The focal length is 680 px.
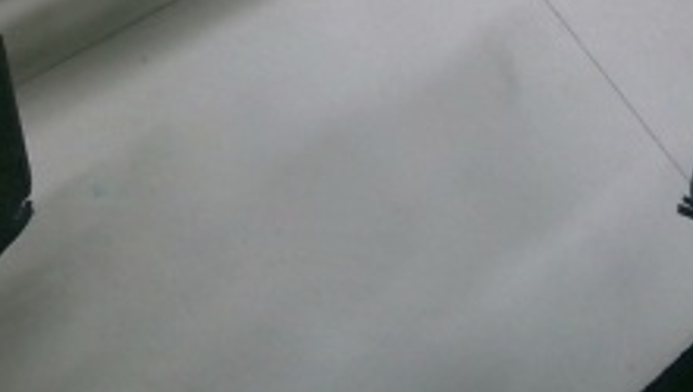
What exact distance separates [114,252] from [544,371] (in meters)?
0.078

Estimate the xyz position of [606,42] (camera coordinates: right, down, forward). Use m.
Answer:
(0.055, -0.033, 0.145)

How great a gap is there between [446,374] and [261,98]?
0.059 m

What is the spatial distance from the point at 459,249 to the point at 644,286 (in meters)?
0.037

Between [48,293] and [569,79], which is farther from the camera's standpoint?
[569,79]

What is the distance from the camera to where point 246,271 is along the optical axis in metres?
0.118

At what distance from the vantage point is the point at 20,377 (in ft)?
0.351

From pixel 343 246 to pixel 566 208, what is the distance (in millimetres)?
45

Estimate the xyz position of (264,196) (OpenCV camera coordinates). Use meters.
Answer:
(-0.015, 0.000, 0.122)

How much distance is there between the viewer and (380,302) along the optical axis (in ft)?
0.401

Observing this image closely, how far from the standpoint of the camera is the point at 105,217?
0.115 meters

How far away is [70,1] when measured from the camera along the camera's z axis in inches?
4.78

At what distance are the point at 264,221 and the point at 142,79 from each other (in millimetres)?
34

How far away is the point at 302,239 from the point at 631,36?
0.085 meters

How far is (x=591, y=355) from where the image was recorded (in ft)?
0.422

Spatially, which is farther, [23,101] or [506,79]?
[506,79]

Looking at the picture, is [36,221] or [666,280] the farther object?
[666,280]

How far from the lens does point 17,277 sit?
0.110m

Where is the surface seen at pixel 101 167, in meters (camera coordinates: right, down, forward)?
(-0.043, -0.005, 0.116)

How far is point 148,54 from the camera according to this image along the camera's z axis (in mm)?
122

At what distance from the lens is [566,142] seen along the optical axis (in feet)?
0.450
